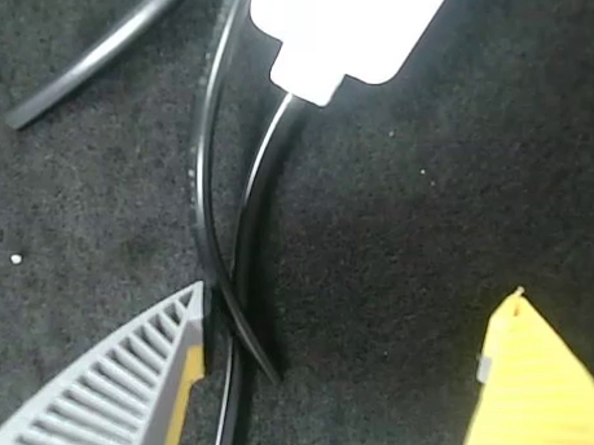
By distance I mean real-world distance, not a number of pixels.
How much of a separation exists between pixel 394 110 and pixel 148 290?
0.06 m

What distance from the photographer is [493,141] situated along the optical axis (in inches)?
4.63

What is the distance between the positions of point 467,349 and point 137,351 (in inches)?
2.61

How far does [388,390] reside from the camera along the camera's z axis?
12.7 centimetres

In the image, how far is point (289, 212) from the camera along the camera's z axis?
122mm

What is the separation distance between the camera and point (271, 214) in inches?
4.83

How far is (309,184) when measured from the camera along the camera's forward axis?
12.1 centimetres

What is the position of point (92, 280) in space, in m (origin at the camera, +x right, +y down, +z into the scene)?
(-0.046, 0.013, 0.128)

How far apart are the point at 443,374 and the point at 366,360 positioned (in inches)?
0.61

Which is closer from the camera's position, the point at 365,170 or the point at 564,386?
the point at 564,386

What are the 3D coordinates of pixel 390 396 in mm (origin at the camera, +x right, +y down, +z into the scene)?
(19, 36, 127)

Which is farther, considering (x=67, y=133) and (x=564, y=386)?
(x=67, y=133)

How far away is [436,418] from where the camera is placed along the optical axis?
0.13 meters

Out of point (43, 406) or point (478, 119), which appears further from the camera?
point (478, 119)

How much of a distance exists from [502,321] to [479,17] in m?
0.06

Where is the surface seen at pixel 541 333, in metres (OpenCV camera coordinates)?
(0.042, 0.019, 0.107)

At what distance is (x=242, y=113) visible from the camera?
12.0 cm

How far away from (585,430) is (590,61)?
0.07 metres

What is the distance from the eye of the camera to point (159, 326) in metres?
0.11

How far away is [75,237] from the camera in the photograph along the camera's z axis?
5.00 inches

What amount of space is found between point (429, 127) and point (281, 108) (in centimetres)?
2.9
